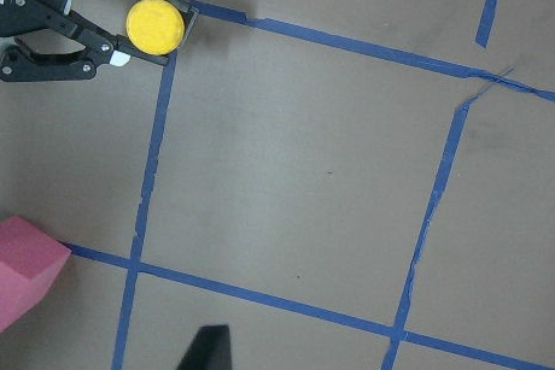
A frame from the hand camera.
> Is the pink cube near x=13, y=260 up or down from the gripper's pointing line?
down
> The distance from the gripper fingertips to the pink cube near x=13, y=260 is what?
42.1 centimetres
